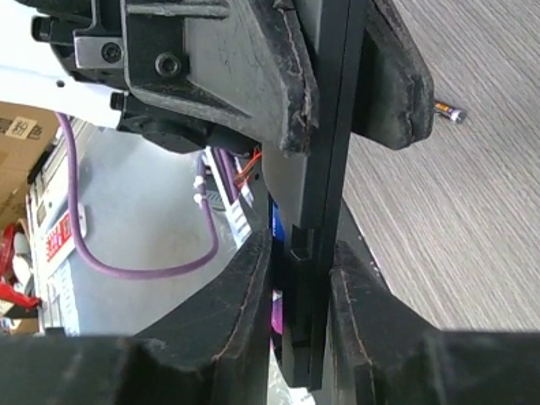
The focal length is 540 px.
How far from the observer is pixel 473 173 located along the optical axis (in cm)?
34.2

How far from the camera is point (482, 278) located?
1.081 ft

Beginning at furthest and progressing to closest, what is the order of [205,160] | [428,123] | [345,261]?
[205,160]
[345,261]
[428,123]

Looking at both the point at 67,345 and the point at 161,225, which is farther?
the point at 161,225

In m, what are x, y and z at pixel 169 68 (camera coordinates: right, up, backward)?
(-0.028, 0.037, -0.150)

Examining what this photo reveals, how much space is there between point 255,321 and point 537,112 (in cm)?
29.2

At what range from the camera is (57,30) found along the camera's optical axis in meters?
0.27

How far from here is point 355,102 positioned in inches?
4.09

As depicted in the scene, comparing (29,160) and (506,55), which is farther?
(29,160)

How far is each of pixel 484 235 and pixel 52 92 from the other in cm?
30.7

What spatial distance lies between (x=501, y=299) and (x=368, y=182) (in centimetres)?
13.3

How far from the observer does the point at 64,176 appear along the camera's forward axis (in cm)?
81.8

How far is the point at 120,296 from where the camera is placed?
26.52 inches

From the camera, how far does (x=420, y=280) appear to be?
363 mm

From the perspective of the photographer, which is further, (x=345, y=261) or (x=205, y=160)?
(x=205, y=160)

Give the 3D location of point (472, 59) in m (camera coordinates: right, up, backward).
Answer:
(0.138, 0.098, -0.351)

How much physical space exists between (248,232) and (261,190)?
1.64 inches

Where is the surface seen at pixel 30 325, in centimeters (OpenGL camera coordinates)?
(-36.9, -18.9, -86.1)

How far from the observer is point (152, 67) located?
0.15m

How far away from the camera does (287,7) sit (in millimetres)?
95

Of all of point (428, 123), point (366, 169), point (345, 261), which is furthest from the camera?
point (366, 169)

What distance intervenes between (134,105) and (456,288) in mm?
255

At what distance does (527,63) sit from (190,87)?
261 millimetres
